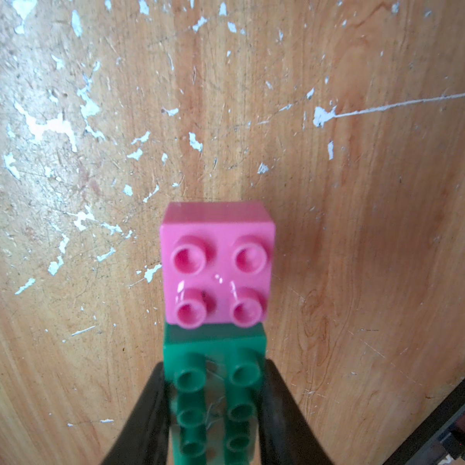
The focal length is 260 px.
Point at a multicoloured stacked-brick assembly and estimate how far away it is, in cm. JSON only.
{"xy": [216, 238], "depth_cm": 7.0}
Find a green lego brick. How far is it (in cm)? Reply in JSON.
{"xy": [213, 355], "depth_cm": 7.7}
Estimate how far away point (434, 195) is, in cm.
17.9
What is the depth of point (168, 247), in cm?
7.0
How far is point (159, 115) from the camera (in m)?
0.147
